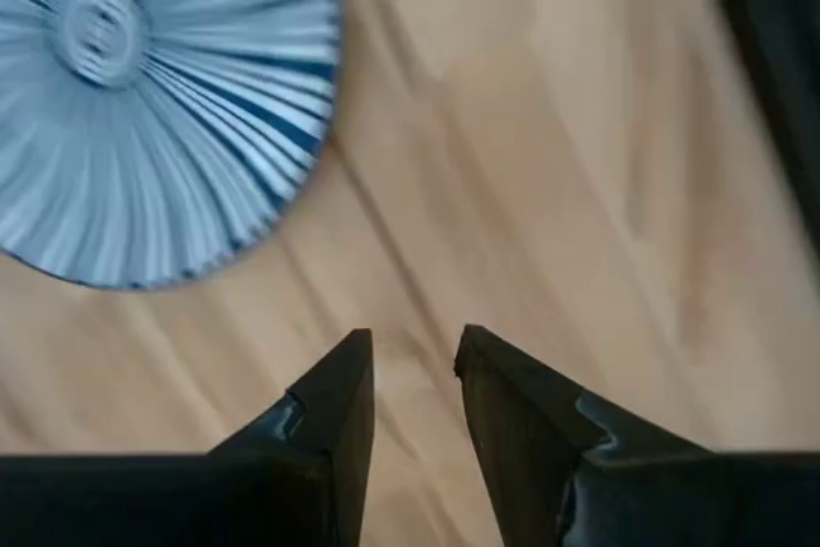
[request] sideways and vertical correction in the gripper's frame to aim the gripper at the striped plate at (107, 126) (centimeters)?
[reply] left 12.7; up 4.0
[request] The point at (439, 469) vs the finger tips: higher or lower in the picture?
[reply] lower
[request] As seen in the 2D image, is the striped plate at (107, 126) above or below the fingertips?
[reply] above
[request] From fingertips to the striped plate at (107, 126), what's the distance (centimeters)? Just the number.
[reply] 18.7
